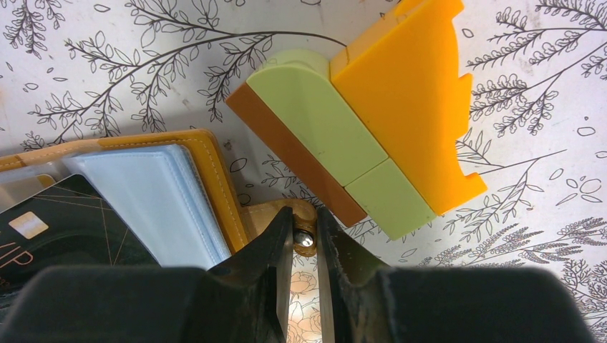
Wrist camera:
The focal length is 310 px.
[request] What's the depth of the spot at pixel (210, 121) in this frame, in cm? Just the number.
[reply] 13.3
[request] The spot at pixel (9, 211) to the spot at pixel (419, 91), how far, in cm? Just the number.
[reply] 16.8
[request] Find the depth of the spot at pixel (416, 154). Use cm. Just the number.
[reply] 10.0
